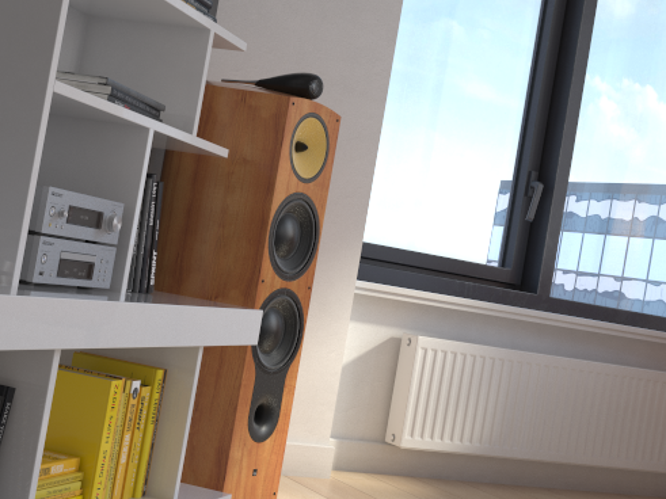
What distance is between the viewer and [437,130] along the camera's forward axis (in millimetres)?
4291

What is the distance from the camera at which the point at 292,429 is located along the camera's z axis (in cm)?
357

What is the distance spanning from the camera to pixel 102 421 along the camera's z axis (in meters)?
2.30

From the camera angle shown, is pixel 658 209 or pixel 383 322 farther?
pixel 658 209

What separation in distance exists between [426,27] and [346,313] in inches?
46.9

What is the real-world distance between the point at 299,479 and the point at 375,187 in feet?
3.71

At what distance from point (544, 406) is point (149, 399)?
190 centimetres

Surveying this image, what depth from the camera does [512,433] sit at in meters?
3.99

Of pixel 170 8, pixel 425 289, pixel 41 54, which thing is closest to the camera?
pixel 41 54

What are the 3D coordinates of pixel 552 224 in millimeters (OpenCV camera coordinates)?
(803, -92, 4399)

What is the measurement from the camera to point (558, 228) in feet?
14.5

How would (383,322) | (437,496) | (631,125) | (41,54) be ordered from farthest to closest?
1. (631,125)
2. (383,322)
3. (437,496)
4. (41,54)

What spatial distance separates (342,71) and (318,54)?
0.31 ft

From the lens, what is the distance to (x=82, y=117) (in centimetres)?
239

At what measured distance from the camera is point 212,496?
2.65 m

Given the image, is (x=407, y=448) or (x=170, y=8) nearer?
(x=170, y=8)

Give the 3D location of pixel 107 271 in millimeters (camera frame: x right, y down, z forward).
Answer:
(-434, 43, 2316)

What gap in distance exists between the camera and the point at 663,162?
4797 mm

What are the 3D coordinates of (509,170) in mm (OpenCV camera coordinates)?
(652, -294, 4447)

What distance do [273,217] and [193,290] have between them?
267 mm

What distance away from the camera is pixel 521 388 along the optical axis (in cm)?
400

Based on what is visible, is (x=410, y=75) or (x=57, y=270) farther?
(x=410, y=75)

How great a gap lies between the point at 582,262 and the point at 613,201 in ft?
0.91
